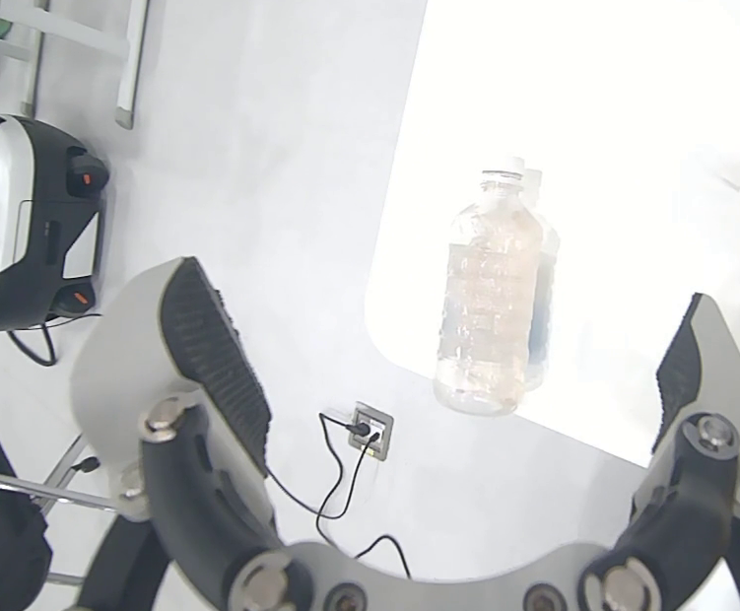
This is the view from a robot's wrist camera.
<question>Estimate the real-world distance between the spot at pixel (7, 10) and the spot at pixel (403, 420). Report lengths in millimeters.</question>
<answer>around 1497 millimeters</answer>
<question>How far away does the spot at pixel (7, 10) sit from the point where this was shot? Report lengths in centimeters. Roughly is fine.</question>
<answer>around 130 centimeters</answer>
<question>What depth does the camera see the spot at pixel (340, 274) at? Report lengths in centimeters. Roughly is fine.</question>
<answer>around 122 centimeters</answer>
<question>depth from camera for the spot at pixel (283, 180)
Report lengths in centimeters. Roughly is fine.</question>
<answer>around 130 centimeters</answer>
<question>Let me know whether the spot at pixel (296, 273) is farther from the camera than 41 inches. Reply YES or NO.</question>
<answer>YES</answer>
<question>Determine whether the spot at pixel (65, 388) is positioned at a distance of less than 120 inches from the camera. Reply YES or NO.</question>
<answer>YES</answer>
